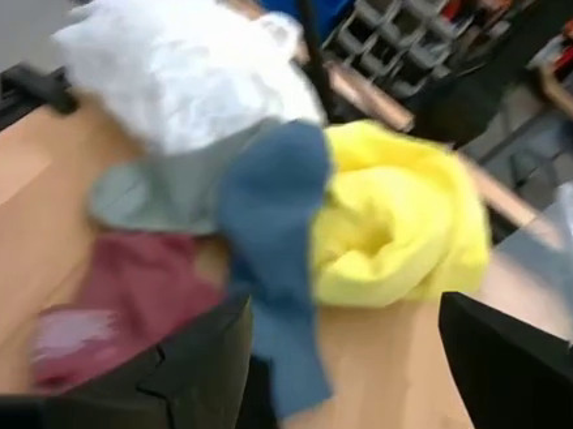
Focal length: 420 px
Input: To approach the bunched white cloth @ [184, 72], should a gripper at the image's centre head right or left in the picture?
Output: Left.
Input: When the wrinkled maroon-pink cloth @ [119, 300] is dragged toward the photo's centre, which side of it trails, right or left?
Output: Left.
